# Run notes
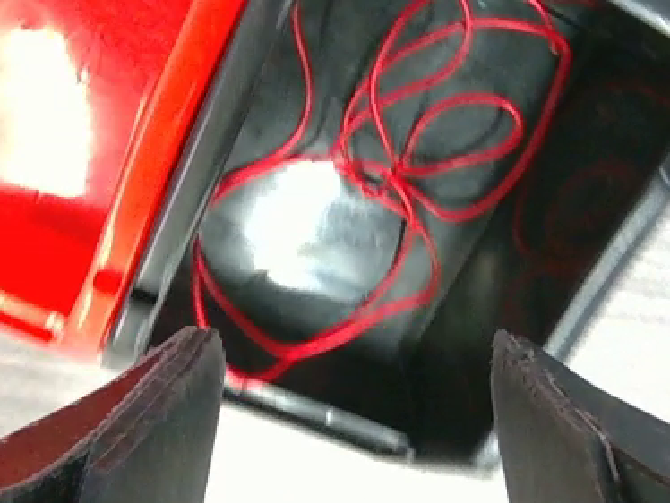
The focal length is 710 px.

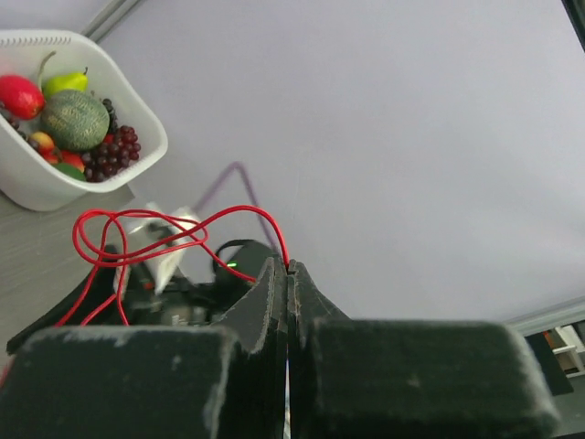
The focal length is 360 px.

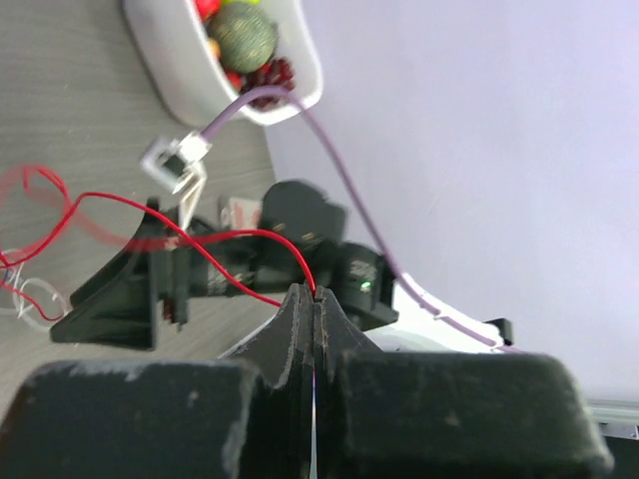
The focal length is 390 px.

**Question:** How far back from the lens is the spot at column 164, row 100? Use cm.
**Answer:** 61.1

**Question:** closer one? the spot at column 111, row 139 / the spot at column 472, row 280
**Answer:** spot at column 111, row 139

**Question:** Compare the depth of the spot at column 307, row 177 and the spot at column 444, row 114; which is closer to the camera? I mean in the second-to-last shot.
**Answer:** spot at column 444, row 114

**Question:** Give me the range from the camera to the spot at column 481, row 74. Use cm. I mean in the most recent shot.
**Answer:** 69.6

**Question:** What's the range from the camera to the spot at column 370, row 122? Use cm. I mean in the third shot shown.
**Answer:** 80.7

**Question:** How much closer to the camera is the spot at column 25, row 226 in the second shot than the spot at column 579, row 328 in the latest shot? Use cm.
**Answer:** 11.1

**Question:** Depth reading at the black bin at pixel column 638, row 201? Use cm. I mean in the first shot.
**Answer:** 18.1

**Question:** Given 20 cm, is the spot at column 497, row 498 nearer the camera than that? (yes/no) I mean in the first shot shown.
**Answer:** no

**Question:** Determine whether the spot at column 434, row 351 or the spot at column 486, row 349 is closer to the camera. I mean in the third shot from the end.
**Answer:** spot at column 486, row 349

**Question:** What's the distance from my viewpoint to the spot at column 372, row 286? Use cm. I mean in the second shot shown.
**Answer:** 81.5

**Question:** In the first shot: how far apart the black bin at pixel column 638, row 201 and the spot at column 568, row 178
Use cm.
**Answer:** 3.8

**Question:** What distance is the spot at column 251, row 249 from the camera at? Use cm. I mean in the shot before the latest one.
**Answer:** 34.3

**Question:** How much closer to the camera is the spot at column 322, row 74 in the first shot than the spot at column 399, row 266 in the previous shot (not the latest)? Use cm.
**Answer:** 54.6

